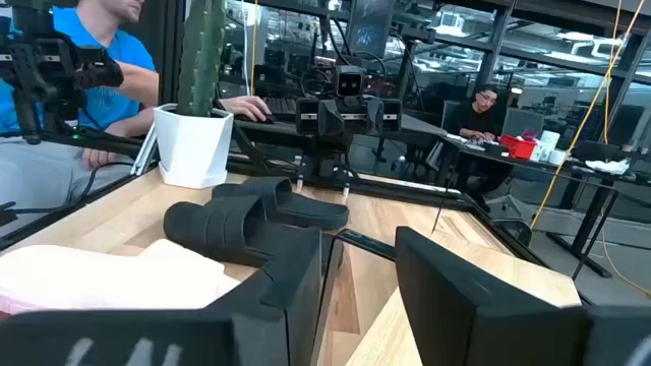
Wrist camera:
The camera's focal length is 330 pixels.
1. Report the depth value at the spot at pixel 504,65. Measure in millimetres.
The depth is 3986 mm.
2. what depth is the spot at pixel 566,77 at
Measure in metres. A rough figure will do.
The camera is 3.94 m from the spot at pixel 566,77.
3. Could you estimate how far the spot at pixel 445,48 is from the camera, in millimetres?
About 3999 mm from the camera.
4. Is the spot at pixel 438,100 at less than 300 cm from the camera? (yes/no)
No.
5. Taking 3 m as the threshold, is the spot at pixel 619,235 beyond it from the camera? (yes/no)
Yes.
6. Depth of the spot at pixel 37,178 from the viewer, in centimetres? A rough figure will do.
The camera is 55 cm from the spot at pixel 37,178.
